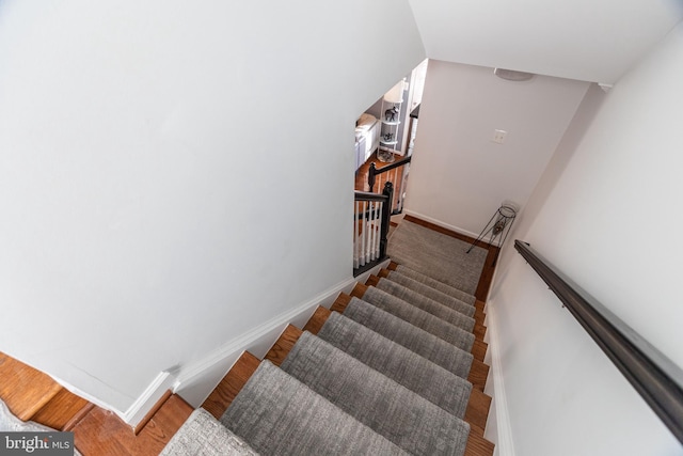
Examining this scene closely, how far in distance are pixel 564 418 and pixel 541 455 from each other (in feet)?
0.53

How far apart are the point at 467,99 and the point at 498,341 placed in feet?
7.51

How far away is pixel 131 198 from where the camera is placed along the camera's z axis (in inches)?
25.5

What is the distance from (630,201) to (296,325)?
154 centimetres

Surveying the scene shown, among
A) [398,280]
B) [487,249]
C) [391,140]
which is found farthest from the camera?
[391,140]

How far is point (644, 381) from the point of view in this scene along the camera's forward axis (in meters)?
0.60

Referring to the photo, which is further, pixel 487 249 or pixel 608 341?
pixel 487 249

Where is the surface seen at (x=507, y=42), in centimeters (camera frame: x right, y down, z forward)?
(87, -98, 161)

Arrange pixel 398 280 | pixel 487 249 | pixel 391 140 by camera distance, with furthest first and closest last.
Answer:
1. pixel 391 140
2. pixel 487 249
3. pixel 398 280

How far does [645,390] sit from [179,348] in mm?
1186

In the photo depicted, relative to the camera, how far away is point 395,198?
443cm

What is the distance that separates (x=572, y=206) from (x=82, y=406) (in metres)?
2.16

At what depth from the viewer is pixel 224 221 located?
0.93m

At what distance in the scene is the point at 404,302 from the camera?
228 centimetres

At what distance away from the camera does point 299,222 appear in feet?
4.42

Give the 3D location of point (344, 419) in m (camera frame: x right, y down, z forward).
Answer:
(0.01, 0.72, 1.16)

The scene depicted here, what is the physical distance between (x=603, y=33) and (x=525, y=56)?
1.12 ft

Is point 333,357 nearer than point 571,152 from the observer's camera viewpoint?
Yes

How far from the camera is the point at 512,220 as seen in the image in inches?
136

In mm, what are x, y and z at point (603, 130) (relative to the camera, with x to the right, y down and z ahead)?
(1387, -514, 1619)

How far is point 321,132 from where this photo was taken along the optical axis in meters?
1.21

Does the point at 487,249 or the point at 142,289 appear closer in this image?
the point at 142,289

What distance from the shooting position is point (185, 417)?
1.00 m
